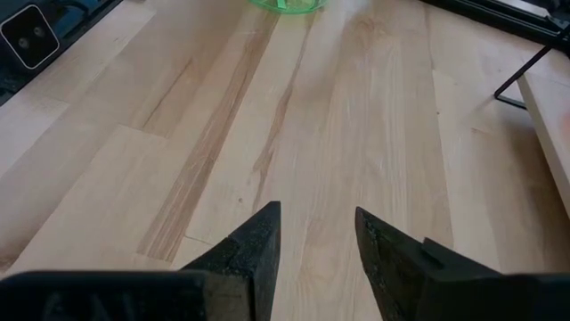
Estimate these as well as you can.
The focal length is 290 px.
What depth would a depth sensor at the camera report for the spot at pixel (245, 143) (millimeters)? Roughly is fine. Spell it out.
Two hundred seventy-six millimetres.
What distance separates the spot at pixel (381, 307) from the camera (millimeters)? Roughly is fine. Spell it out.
Eighty-three millimetres.
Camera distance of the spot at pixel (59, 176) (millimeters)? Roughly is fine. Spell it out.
Two hundred twenty-one millimetres.
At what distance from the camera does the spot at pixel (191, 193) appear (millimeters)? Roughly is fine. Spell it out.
Two hundred thirty-seven millimetres.
